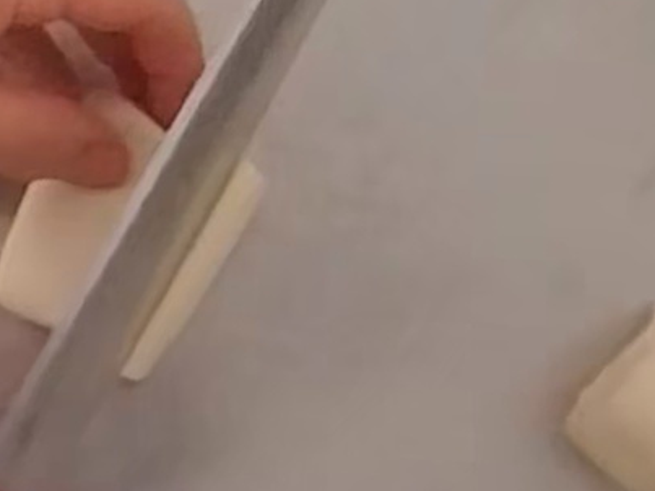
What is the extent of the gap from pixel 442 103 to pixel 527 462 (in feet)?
0.344

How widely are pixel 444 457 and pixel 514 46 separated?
0.122 metres

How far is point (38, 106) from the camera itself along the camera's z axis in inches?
12.21

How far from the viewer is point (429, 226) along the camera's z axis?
0.388m

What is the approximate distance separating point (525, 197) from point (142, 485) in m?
0.138

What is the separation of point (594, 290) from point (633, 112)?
0.054 m

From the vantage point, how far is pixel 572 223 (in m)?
0.393

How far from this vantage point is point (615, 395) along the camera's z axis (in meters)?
0.356

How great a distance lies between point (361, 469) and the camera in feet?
1.238

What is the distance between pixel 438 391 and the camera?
1.254ft

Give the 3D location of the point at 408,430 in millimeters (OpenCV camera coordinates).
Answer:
(22, 51, 380)

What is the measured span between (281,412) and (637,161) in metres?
0.128

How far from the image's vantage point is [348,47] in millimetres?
386

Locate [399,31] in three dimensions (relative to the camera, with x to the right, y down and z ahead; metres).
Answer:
(0.021, -0.064, 0.389)

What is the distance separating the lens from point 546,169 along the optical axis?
0.394 metres

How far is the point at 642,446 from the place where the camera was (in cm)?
35.5

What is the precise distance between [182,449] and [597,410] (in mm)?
112

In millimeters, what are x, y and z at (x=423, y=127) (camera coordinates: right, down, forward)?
(28, -35, 390)
